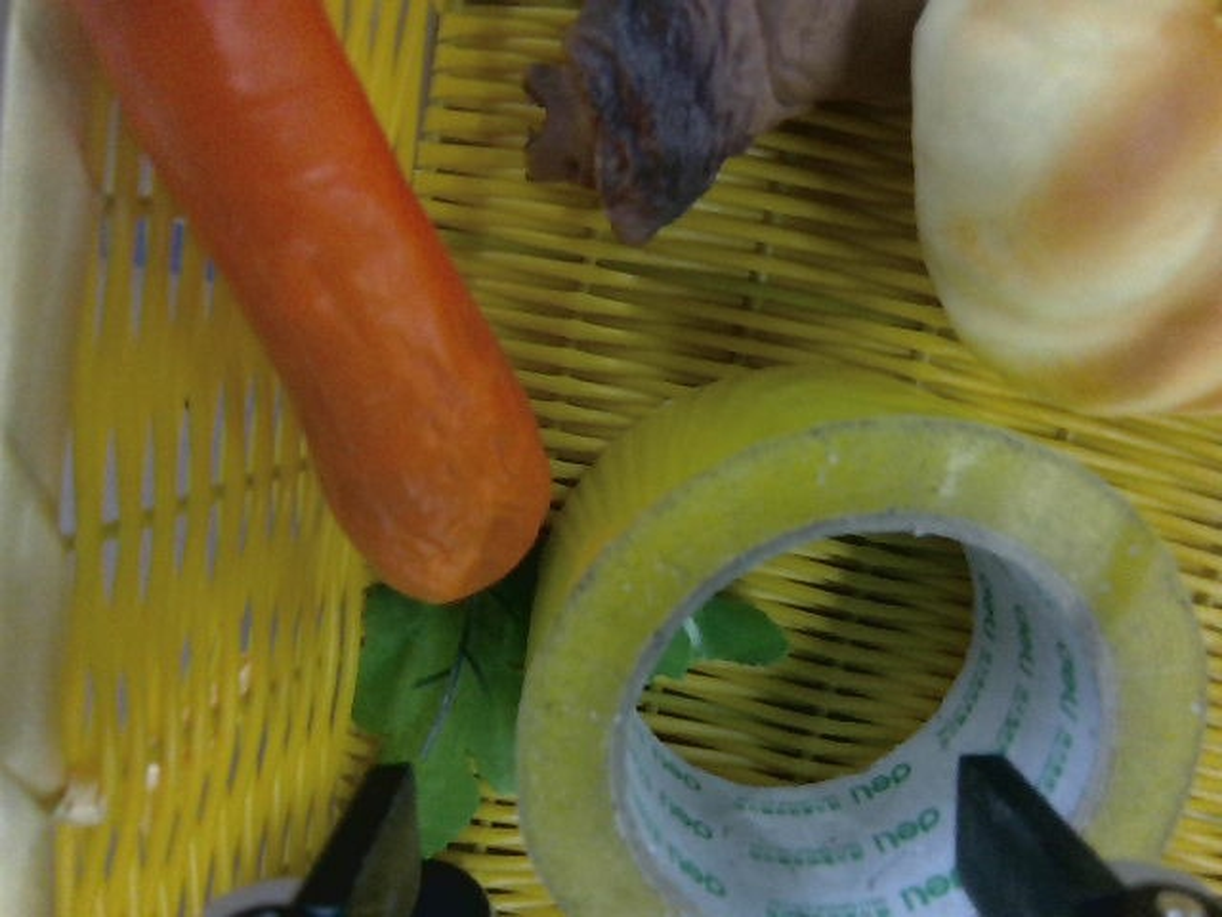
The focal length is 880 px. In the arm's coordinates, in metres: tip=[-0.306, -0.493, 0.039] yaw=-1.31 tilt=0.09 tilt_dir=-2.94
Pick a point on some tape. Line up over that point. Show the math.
Tape: pixel (1079, 682)
Where the gripper would land: (671, 698)
Offset right in the image: about 0.065 m
Offset up in the image: about 0.023 m
Image right, in the arm's axes = (cos(yaw), sin(yaw)) = (cos(-1.31), sin(-1.31)) = (0.258, -0.966)
Image up, in the arm's axes = (-sin(yaw), cos(yaw)) = (0.966, 0.258)
Move = offset right * image right + offset up * image up = 0.065 * (0.258, -0.966) + 0.023 * (0.966, 0.258) = (0.039, -0.057) m
Target = tip + move = (-0.306, -0.493) + (0.039, -0.057) = (-0.267, -0.550) m
Distance to move = sqrt(0.039^2 + (-0.057)^2) = 0.069 m
Lined up before the move (within 0.02 m)? 0.069 >= 0.02, so no
